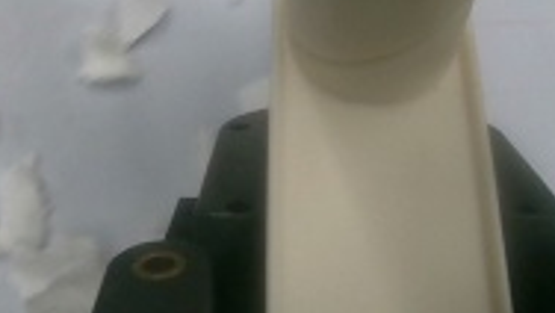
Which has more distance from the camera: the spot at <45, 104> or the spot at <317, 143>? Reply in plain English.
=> I think the spot at <45, 104>.
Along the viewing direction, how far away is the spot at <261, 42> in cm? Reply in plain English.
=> Close to 20.1 cm.
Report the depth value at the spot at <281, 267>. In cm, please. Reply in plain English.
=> Close to 7.7 cm.
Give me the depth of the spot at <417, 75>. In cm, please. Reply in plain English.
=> About 8.8 cm.
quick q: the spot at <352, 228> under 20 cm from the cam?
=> Yes
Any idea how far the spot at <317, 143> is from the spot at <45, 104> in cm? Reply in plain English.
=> My estimate is 10.7 cm.
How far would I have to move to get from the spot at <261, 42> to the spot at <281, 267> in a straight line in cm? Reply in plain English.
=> My estimate is 13.4 cm.
